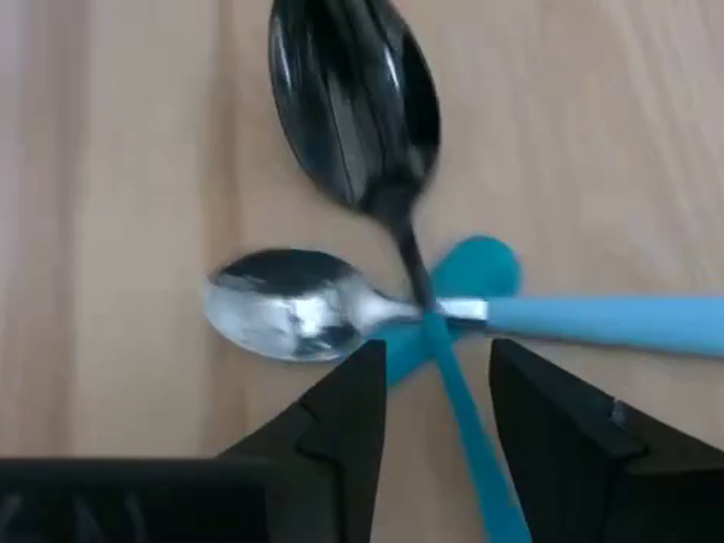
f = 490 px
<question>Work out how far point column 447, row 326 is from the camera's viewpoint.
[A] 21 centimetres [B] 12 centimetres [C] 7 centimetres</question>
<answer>B</answer>
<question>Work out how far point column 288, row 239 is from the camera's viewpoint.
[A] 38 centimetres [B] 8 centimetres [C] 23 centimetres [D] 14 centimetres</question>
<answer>D</answer>
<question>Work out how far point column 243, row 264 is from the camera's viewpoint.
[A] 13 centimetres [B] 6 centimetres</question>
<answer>A</answer>
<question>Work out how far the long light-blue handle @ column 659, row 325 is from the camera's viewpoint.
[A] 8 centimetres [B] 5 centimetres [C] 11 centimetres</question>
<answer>C</answer>
